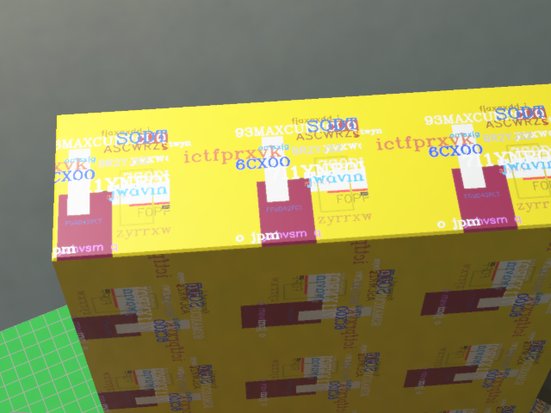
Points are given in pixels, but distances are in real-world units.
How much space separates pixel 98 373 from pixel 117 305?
5.4 centimetres

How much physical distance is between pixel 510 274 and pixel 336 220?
2.63 inches

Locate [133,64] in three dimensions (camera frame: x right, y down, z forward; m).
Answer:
(-0.106, -0.106, 0.825)

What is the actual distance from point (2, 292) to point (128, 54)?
291 mm

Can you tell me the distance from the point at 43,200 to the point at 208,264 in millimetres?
584

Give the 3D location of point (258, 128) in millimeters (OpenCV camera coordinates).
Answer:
(-6, -26, 368)

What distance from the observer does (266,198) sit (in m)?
0.353

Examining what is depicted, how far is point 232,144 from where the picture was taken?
0.364 meters

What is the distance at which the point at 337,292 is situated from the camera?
0.373 metres

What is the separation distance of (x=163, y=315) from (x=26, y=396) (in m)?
0.273

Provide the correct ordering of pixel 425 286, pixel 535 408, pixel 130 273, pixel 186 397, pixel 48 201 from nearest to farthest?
pixel 130 273
pixel 425 286
pixel 186 397
pixel 535 408
pixel 48 201

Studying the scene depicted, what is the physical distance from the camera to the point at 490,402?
466 mm

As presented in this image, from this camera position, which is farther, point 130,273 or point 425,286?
point 425,286

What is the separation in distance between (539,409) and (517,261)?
0.632ft

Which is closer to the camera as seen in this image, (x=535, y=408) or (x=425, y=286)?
(x=425, y=286)

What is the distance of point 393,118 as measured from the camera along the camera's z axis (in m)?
0.370

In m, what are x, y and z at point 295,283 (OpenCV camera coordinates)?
(0.007, 0.025, 0.365)

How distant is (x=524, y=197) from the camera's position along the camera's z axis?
35.3 centimetres

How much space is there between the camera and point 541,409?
20.98 inches

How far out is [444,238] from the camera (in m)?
0.349

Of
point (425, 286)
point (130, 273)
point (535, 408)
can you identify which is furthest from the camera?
point (535, 408)

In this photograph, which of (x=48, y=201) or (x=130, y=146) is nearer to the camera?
(x=130, y=146)

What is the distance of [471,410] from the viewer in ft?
1.550
